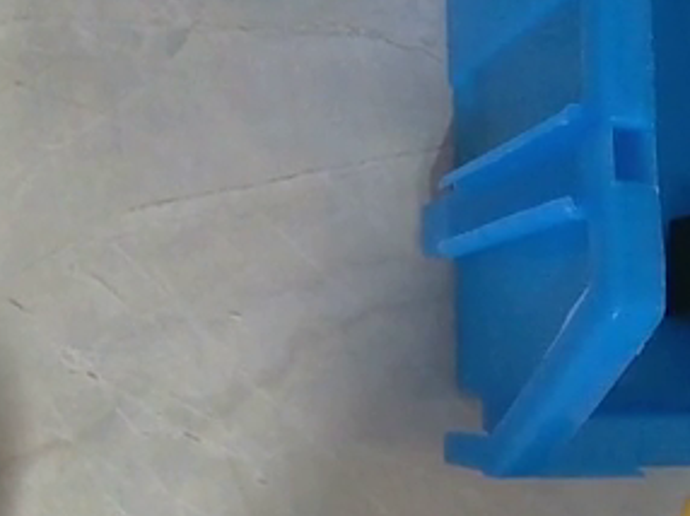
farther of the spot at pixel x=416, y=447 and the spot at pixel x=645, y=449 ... the spot at pixel x=416, y=447
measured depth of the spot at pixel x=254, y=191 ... 0.28m
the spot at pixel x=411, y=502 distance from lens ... 0.28m
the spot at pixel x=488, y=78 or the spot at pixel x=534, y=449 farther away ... the spot at pixel x=488, y=78
